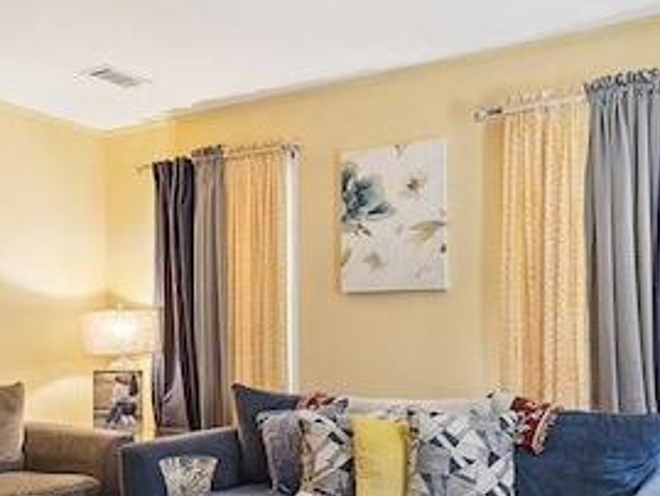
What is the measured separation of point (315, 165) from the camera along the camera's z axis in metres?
4.02

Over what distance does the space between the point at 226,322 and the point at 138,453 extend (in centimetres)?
118

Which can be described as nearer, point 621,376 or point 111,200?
point 621,376

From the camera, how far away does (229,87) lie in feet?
13.3

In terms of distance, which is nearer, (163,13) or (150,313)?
(163,13)

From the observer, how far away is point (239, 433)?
11.1ft

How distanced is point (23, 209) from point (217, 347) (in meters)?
1.35

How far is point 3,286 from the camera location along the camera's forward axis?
4.10 metres

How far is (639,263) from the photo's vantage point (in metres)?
3.02

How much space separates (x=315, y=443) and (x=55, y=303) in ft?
7.13

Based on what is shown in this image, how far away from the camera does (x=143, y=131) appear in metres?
4.69

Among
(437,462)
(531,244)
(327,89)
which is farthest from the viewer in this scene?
(327,89)

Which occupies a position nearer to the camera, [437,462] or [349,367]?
[437,462]

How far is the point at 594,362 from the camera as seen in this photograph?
10.1 feet

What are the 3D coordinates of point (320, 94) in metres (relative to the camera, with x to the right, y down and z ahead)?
(-0.06, -0.77, 4.05)

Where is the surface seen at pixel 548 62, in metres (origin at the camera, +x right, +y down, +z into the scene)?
(0.94, -0.78, 3.45)

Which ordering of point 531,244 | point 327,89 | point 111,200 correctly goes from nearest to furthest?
point 531,244 → point 327,89 → point 111,200

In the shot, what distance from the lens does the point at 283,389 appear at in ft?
12.8

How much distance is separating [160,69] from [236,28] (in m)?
0.63

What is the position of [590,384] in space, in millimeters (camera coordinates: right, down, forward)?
(1070, 571, 3091)

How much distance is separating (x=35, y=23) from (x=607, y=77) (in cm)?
233

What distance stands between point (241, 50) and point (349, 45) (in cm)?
48

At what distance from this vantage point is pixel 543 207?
3.30 meters
